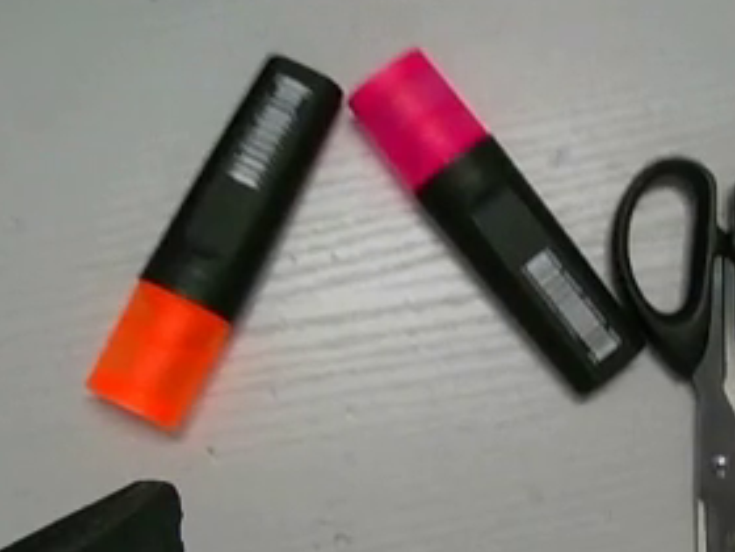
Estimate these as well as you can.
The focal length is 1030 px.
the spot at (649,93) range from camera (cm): 30.0
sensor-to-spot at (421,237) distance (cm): 29.4
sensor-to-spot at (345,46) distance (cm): 30.6
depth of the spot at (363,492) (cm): 27.9
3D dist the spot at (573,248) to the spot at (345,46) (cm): 8.8
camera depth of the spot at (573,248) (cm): 28.1
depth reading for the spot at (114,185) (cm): 30.0
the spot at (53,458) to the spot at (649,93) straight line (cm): 19.6
